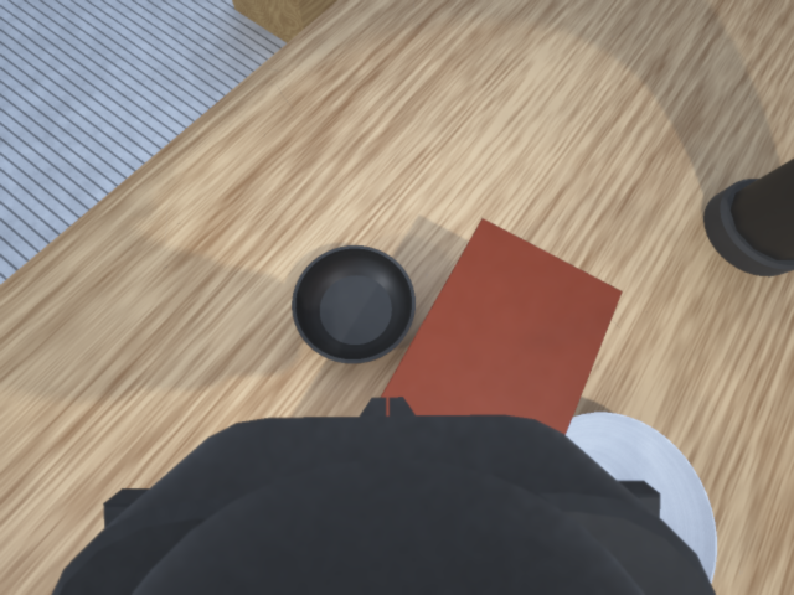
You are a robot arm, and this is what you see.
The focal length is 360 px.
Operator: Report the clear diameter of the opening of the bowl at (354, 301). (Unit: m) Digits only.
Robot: 0.085
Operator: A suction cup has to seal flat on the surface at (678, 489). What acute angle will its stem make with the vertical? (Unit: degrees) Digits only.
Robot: 49
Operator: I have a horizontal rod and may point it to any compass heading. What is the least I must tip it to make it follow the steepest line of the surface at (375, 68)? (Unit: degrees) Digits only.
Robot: 0
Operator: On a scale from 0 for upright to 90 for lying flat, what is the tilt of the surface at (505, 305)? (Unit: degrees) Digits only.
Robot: 90
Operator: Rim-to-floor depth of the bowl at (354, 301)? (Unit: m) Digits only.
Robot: 0.021
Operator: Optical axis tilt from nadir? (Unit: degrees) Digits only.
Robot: 17
